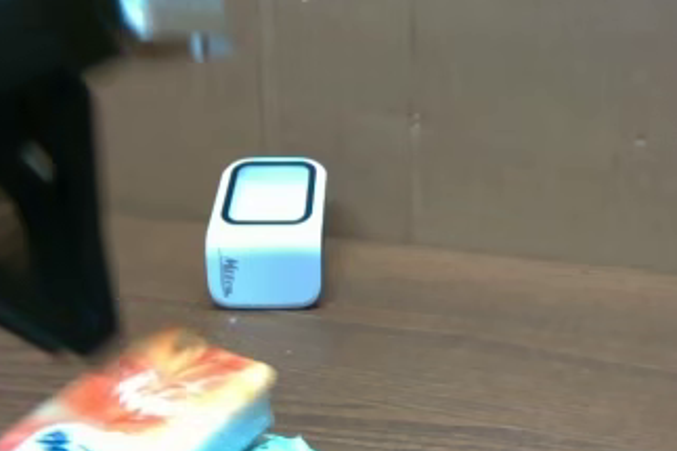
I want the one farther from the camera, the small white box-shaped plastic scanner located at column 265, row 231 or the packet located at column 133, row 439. The small white box-shaped plastic scanner.
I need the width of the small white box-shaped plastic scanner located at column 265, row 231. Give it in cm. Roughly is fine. 9 cm, roughly.
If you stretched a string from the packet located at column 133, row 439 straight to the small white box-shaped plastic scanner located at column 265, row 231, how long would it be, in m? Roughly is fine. They're about 0.34 m apart.
